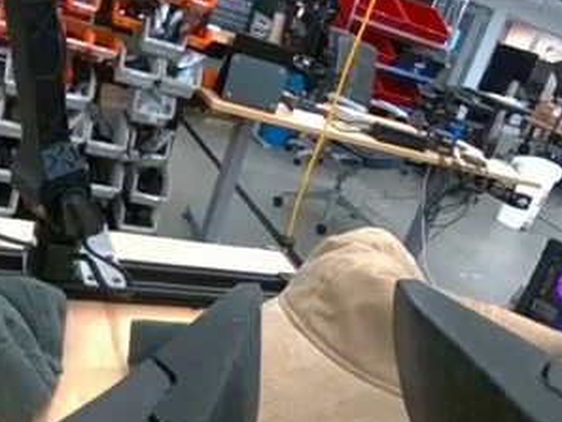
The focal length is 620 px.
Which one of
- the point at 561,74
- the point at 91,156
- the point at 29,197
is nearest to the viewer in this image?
the point at 29,197

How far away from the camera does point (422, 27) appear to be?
206.74 inches

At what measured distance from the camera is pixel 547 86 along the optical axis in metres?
5.220

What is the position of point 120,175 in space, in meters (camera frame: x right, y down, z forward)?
(-0.618, -0.138, 2.328)

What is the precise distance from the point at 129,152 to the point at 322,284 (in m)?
2.076

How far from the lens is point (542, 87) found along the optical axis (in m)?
5.247

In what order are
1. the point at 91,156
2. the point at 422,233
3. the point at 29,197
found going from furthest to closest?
the point at 422,233 → the point at 91,156 → the point at 29,197

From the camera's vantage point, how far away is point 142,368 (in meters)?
0.071

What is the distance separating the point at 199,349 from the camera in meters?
0.077

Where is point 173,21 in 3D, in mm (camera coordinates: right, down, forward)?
(-396, -693, 2214)

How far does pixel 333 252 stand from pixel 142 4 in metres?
2.055

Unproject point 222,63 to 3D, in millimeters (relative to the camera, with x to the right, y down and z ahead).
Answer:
(-233, -582, 2397)

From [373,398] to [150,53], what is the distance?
6.826 ft

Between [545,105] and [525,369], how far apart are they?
571.4 cm

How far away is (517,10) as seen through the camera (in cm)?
538.8

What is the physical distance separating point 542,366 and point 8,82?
2225 millimetres

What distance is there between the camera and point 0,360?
19.56 inches

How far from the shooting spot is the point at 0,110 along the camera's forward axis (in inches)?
81.97

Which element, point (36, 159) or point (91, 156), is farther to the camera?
point (91, 156)

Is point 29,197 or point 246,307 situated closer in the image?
point 246,307

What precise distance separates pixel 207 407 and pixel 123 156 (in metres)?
2.326

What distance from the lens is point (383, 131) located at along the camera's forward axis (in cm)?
276.7

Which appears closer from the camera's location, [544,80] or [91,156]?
[91,156]
